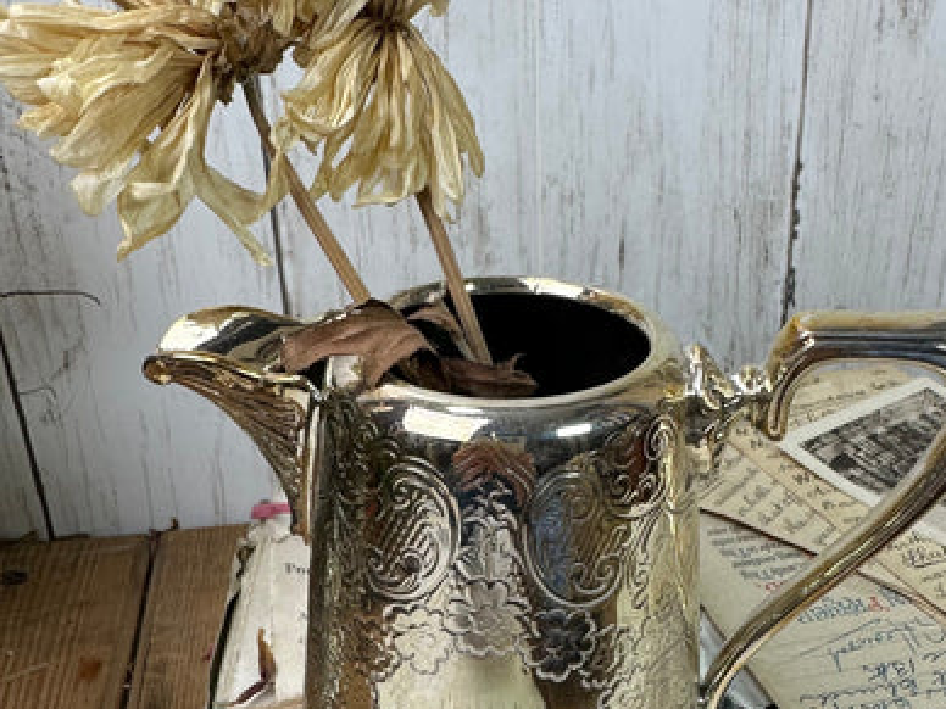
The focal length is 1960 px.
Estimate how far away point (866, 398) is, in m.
0.537
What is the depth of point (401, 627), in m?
0.346
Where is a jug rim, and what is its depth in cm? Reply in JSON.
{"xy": [527, 403], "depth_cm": 33.3}
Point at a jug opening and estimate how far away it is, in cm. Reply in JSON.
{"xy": [561, 339], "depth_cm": 38.4}
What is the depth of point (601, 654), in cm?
35.0
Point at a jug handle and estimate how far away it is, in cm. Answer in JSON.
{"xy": [905, 495], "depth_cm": 36.6}
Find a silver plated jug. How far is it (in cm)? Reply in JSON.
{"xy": [527, 600], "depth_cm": 34.0}
